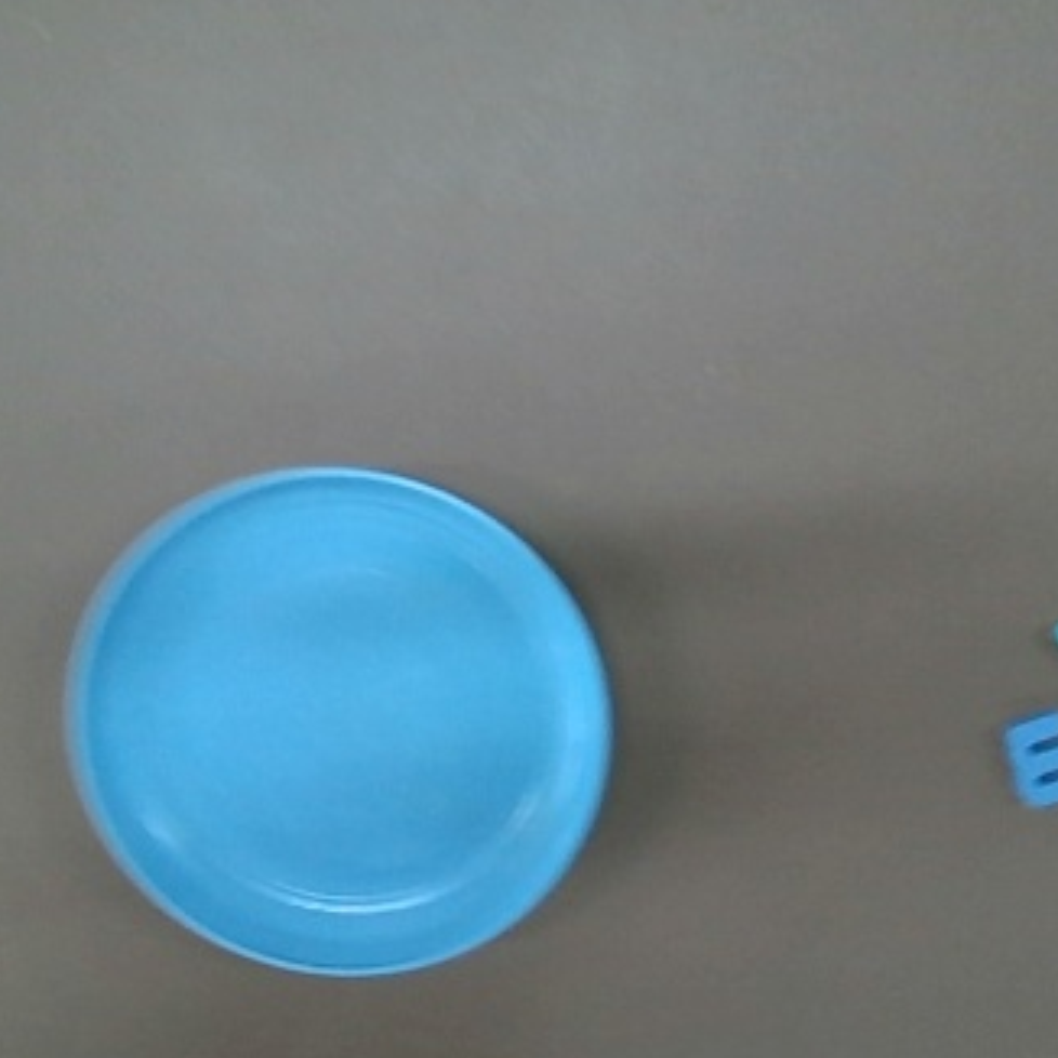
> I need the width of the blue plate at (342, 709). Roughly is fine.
20 cm
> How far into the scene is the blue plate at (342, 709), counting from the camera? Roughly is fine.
49 cm
